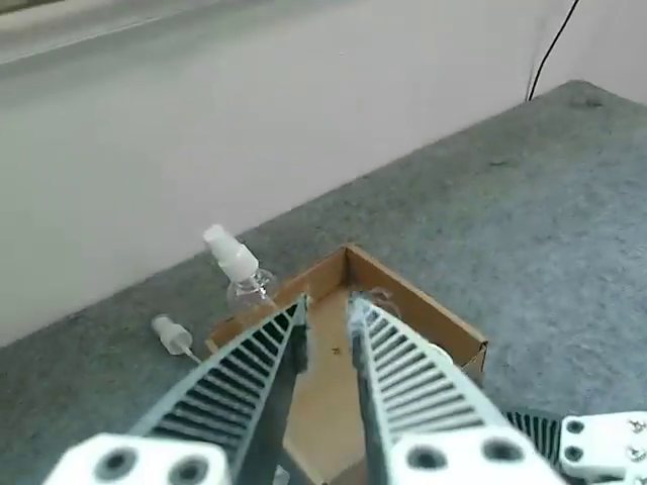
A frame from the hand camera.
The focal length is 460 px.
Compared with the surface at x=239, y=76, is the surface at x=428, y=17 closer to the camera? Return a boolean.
false
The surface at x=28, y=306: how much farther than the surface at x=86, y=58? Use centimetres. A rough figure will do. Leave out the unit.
8
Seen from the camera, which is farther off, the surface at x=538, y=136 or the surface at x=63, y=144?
surface at x=538, y=136
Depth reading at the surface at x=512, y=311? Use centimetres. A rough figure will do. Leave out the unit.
38
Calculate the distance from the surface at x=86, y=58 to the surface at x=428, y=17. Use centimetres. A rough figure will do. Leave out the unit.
35
